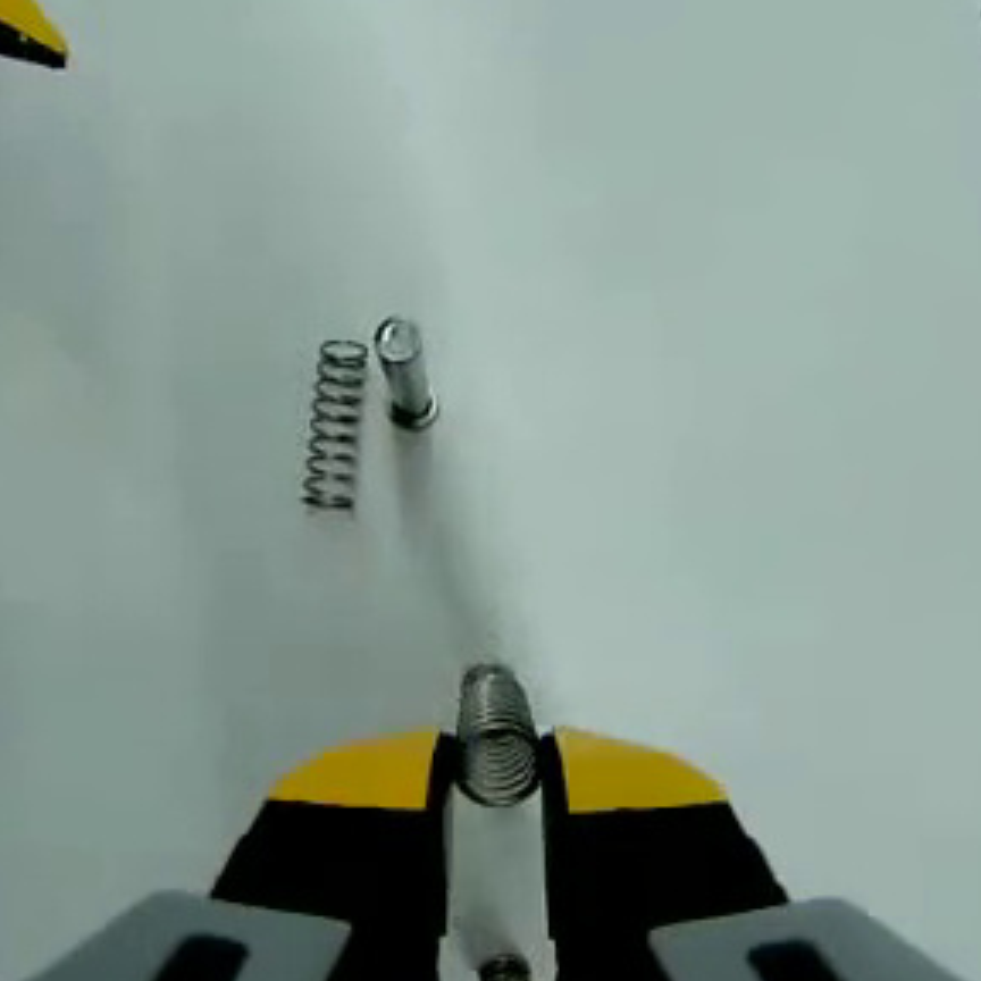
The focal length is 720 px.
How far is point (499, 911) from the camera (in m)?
0.181
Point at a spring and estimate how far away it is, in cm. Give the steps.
Pixel: (338, 372)
Endpoints: (328, 505), (343, 342)
Size in the image = √((343 − 328)² + (505 − 342)²) = 164 px
True size ≈ 5.3 cm
Depth = focal length × true size / size in the image = 720 × 5.3 / 164 = 23.3 cm
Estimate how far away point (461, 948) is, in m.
0.176
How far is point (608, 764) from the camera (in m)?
0.091
